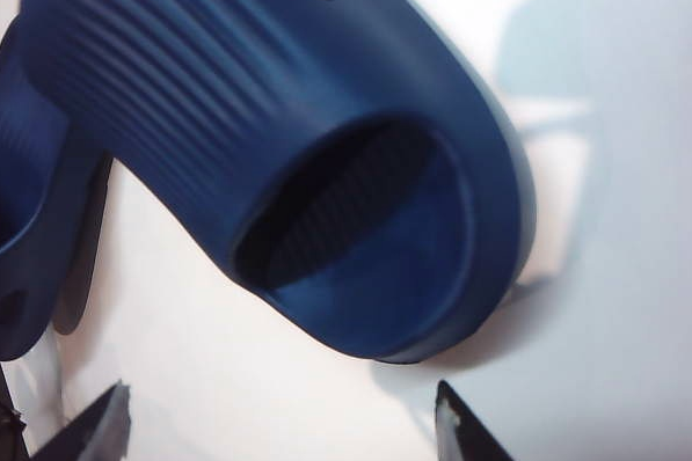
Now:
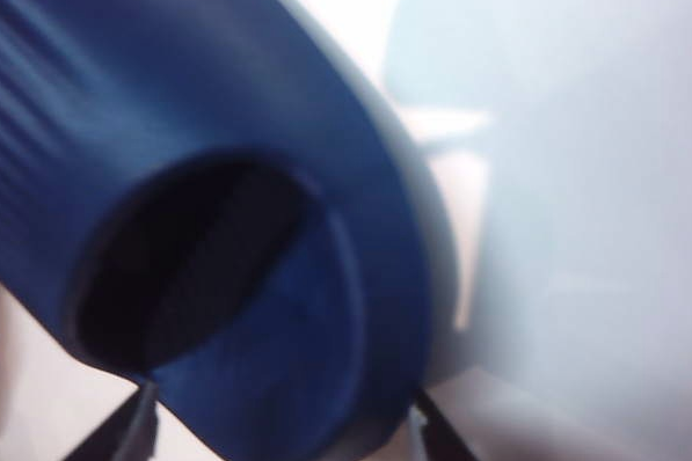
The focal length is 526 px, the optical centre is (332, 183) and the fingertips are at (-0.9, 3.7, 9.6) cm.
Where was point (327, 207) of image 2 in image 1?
[454, 161]
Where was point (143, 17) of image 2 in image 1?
[326, 18]
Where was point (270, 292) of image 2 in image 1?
[386, 230]
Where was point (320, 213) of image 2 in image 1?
[448, 165]
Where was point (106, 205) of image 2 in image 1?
[298, 149]
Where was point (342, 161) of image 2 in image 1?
[465, 133]
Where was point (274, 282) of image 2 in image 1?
[391, 222]
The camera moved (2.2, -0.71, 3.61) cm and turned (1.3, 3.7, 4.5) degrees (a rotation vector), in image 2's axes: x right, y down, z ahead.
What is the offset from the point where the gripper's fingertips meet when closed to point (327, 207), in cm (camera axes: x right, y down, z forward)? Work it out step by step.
In image 1: (454, 161)
Lens distortion: small
Without the rotation = (454, 161) rotated by (-1.3, -3.7, -4.5) degrees = (417, 165)
Parallax in x = 417 − 327 = 90 px
Pixels from centre = 417 − 332 = 85 px
Depth = (focal length × move right − pixels from centre × move ahead) / parallax = (526 × 2.2 − 85 × 3.61) / 90 = (1157.2 − 306.85) / 90 = 850.35 / 90 = 9.4 cm
Right of the camera = (x − centre x) × depth / focal length = (327 − 332) × 9.4 / 526 = -0.1 cm
Down from the camera = (y − centre y) × depth / focal length = (207 − 183) × 9.4 / 526 = 0.4 cm
Offset = (right, down, depth) − fingertips = (-0.1, 0.4, 9.4) − (-0.9, 3.7, 9.6) = (0.8, -3.3, -0.2) cm
Between the fingers? no
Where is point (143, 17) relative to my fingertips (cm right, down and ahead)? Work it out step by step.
In image 1: (326, 18)
Lens distortion: small
Without the rotation = (326, 18) rotated by (-1.3, -3.7, -4.5) degrees = (280, 33)
Parallax in x = 280 − 143 = 137 px
Pixels from centre = 280 − 332 = -52 px
Depth = (focal length × move right − pixels from centre × move ahead) / parallax = (526 × 2.2 − (-52) × 3.61) / 137 = (1157.2 − (-187.72)) / 137 = 1344.92 / 137 = 9.8 cm
Right of the camera = (x − centre x) × depth / focal length = (143 − 332) × 9.8 / 526 = -3.5 cm
Down from the camera = (y − centre y) × depth / focal length = (17 − 183) × 9.8 / 526 = -3.1 cm
Offset = (right, down, depth) − fingertips = (-3.5, -3.1, 9.8) − (-0.9, 3.7, 9.6) = (-2.6, -6.8, 0.2) cm
Between the fingers? no
